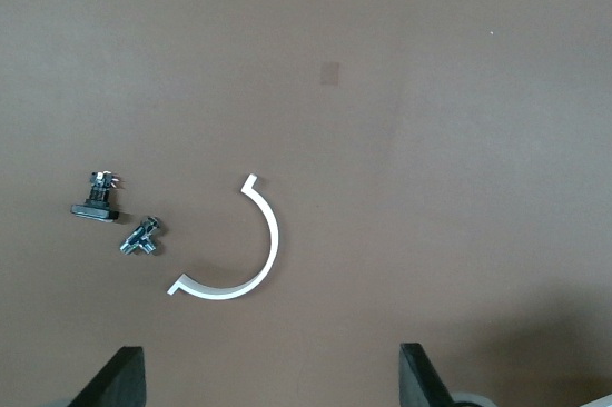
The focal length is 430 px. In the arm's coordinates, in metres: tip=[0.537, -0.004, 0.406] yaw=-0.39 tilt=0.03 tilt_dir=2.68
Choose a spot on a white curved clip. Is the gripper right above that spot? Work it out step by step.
White curved clip: at (193, 287)
Going straight down, the gripper lands at: (304, 211)
Offset right in the image ≈ -0.152 m
Offset up in the image ≈ -0.099 m
Image right, in the arm's axes = (cos(yaw), sin(yaw)) = (cos(-0.39), sin(-0.39)) = (0.925, -0.380)
Image up, in the arm's axes = (-sin(yaw), cos(yaw)) = (0.380, 0.925)
Move = offset right * image right + offset up * image up = -0.152 * (0.925, -0.380) + (-0.099) * (0.380, 0.925) = (-0.178, -0.034) m
Target = tip + move = (0.537, -0.004) + (-0.178, -0.034) = (0.359, -0.038) m
Distance to move = sqrt((-0.178)^2 + (-0.034)^2) = 0.181 m
Lined up (within 0.02 m)? 0.181 >= 0.02, so no
